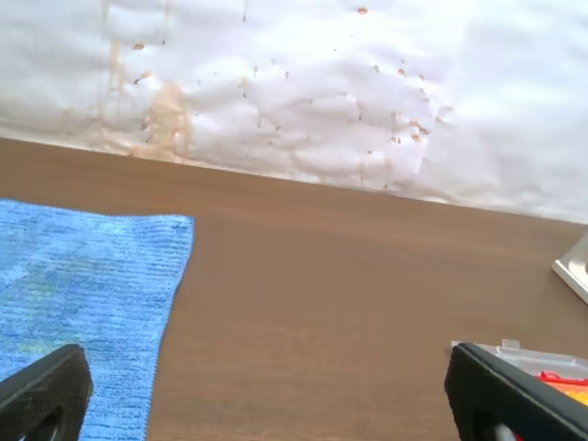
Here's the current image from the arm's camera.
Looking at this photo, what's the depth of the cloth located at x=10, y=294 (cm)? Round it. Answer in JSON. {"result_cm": 31}
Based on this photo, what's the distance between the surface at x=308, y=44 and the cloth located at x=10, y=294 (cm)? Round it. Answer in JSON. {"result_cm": 46}
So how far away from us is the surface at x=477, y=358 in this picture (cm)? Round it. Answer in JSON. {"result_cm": 9}
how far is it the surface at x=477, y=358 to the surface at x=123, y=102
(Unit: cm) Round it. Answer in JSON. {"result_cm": 58}
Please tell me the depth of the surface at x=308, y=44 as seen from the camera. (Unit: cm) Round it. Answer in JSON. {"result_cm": 54}
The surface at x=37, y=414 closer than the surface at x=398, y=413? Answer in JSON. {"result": true}
